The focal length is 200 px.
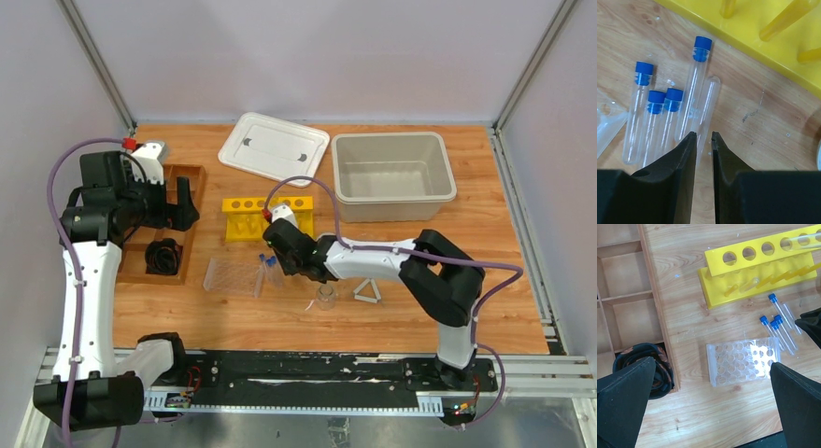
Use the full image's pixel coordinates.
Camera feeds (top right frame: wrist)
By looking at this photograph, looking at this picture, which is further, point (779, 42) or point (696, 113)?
point (696, 113)

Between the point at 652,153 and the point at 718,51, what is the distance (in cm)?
10.0

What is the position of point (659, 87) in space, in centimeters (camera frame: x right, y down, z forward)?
(-4.0, -2.0, 16.3)

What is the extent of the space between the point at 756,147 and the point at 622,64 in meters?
0.129

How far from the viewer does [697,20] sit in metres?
0.148

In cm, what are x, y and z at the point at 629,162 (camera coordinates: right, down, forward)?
(-6.7, 4.3, 17.2)

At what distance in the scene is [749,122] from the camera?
16.5 cm

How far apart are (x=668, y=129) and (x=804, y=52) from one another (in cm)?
11.7

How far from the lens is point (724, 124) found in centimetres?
16.6

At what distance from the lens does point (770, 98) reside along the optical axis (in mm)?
162

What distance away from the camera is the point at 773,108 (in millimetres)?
163

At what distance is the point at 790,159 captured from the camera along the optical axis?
169 mm

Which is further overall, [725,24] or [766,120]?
[766,120]

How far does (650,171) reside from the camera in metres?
0.077

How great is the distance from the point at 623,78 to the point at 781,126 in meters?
0.135

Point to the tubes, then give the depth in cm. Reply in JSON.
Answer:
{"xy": [692, 93], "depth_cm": 16.2}

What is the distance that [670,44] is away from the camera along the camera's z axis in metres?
0.158

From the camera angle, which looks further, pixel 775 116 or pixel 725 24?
pixel 775 116
